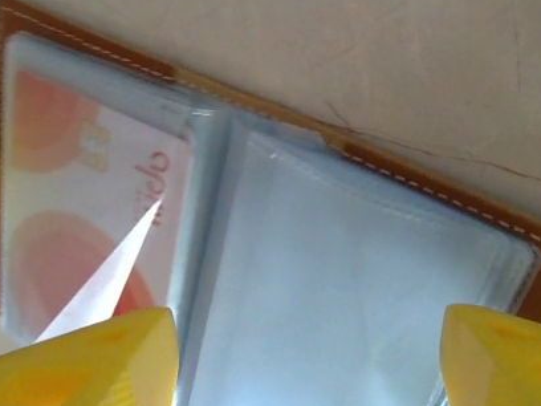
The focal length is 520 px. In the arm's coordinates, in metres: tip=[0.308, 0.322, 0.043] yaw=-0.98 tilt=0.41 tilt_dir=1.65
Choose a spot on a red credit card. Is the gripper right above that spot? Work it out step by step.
Red credit card: at (66, 195)
Where the gripper would land: (342, 276)
Gap right in the picture ≈ -0.073 m
Gap up in the picture ≈ 0.009 m
Picture right, in the arm's axes = (cos(yaw), sin(yaw)) = (cos(-0.98), sin(-0.98)) = (0.557, -0.830)
Picture up, in the arm's axes = (-sin(yaw), cos(yaw)) = (0.830, 0.557)
Move = gap right × picture right + gap up × picture up = -0.073 × (0.557, -0.830) + 0.009 × (0.830, 0.557) = (-0.033, 0.066) m
New position = tip + move = (0.308, 0.322) + (-0.033, 0.066) = (0.275, 0.388) m
Length of the move = √((-0.033)² + 0.066²) = 0.074 m
Lined up (within 0.02 m)? 0.074 ≥ 0.02, so no
